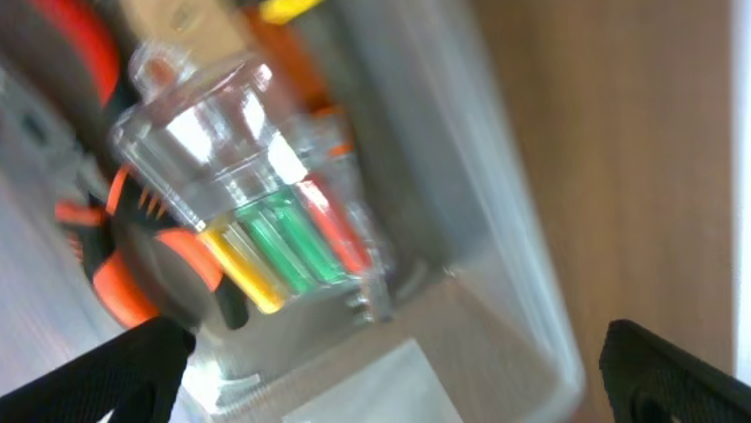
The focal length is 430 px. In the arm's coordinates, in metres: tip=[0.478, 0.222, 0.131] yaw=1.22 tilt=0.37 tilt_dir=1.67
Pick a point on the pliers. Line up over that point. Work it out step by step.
Pliers: pixel (134, 204)
Spot straight below the gripper: (312, 198)
Offset right in the picture ≈ -0.075 m
Offset up in the picture ≈ -0.002 m
Picture right, in the arm's axes = (cos(yaw), sin(yaw)) = (cos(1.22), sin(1.22)) = (0.344, 0.939)
Picture up, in the arm's axes = (-sin(yaw), cos(yaw)) = (-0.939, 0.344)
Move = offset right * picture right + offset up * picture up = -0.075 * (0.344, 0.939) + (-0.002) * (-0.939, 0.344) = (-0.024, -0.071) m
Goal = tip + move = (0.478, 0.222) + (-0.024, -0.071) = (0.454, 0.151) m
Distance to move = sqrt((-0.024)^2 + (-0.071)^2) = 0.075 m
Already lined up (within 0.02 m)? 0.075 >= 0.02, so no
